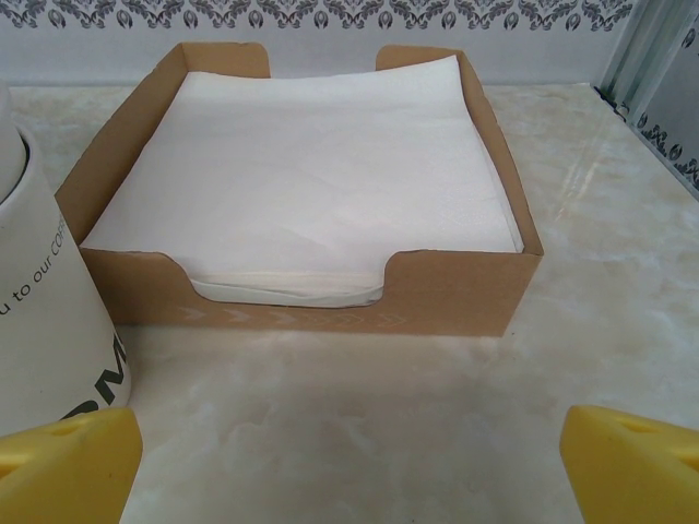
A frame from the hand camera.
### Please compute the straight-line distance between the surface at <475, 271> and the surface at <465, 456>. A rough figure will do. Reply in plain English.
The surface at <475, 271> and the surface at <465, 456> are 74 mm apart.

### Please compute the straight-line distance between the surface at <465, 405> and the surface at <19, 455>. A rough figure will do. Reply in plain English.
The surface at <465, 405> and the surface at <19, 455> are 157 mm apart.

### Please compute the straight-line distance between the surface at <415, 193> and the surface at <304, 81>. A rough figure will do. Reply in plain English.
The surface at <415, 193> and the surface at <304, 81> are 146 mm apart.

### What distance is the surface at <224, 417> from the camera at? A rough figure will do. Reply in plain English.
The z-distance from the camera to the surface at <224, 417> is 178 mm.

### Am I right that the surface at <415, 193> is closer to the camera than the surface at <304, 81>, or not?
yes

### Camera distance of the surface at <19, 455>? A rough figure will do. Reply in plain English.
The surface at <19, 455> is at a depth of 71 mm.

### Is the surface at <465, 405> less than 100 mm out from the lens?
no

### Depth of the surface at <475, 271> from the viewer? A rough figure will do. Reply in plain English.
The estimated depth of the surface at <475, 271> from the camera is 175 mm.

